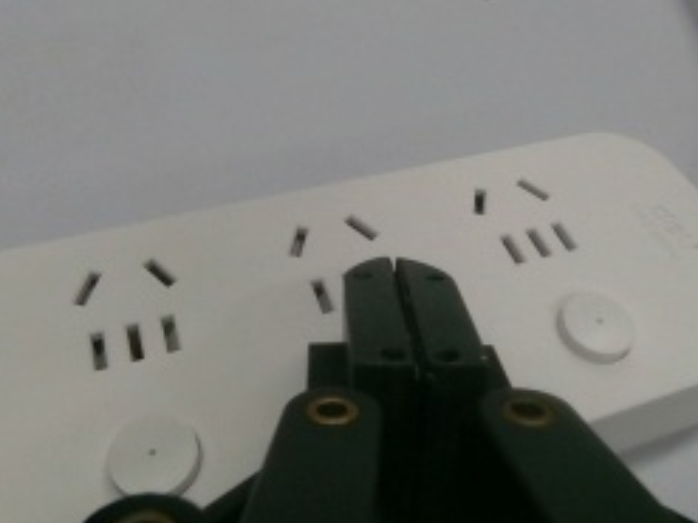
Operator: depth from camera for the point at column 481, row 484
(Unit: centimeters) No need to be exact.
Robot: 7 centimeters.
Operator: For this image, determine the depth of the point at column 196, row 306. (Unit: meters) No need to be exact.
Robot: 0.11 meters.
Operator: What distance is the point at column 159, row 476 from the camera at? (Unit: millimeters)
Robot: 94 millimeters.
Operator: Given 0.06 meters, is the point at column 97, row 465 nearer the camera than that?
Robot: No.
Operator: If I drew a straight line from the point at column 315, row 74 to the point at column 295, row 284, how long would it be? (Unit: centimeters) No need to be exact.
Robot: 11 centimeters.
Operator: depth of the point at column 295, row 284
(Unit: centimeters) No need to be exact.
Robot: 12 centimeters.
